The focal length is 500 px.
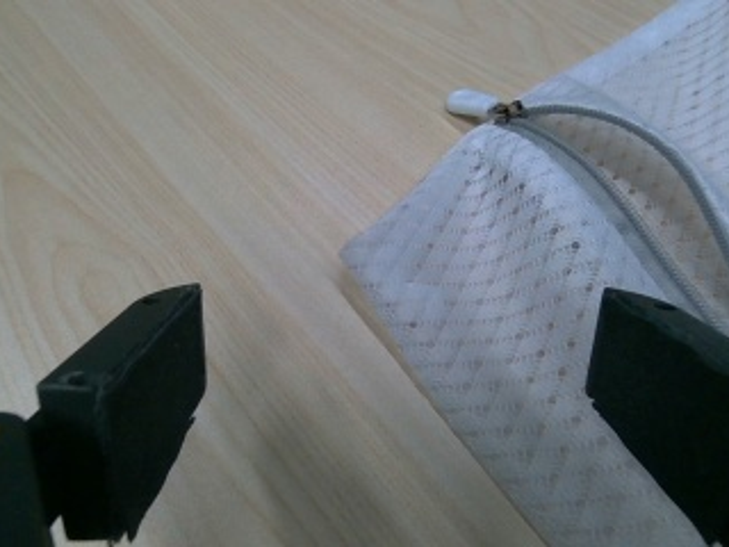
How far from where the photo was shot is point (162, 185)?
151 millimetres

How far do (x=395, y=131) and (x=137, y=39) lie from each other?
0.11 metres

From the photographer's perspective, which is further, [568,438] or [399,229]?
[399,229]

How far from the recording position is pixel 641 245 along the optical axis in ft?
0.43

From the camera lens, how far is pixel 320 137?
0.16 meters

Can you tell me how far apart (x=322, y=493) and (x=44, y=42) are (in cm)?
19.5

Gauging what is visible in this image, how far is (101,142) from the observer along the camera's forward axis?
0.16 m

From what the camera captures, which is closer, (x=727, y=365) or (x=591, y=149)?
(x=727, y=365)

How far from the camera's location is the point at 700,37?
185 millimetres

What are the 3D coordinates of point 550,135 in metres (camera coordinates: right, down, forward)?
(0.053, -0.039, 0.143)

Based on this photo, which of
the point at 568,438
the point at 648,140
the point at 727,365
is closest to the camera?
the point at 727,365

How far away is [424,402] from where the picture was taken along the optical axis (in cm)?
11.9

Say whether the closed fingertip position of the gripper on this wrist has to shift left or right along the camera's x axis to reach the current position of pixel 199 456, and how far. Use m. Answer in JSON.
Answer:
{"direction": "left", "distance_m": 0.043}

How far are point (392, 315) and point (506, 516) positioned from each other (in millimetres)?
52

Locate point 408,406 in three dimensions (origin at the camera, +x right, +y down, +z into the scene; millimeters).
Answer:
(10, 32, 119)

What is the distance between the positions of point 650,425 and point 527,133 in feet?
0.31

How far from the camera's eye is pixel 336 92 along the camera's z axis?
172 millimetres

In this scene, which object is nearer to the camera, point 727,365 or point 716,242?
point 727,365

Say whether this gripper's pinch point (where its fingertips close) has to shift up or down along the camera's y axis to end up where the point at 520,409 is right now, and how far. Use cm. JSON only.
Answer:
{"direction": "down", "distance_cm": 2.6}

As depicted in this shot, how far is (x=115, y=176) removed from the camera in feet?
0.50

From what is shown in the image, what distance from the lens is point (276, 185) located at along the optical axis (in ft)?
0.50

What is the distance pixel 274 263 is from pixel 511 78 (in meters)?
0.11

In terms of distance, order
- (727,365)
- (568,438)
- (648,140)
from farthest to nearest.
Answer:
(648,140) > (568,438) > (727,365)

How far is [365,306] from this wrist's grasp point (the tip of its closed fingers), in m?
0.02

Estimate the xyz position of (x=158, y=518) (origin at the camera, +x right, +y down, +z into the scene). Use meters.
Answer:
(-0.045, 0.053, 0.105)

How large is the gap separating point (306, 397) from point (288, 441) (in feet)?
0.04

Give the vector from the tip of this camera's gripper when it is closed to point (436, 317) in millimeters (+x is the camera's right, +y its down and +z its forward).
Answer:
(13, 5, 16)
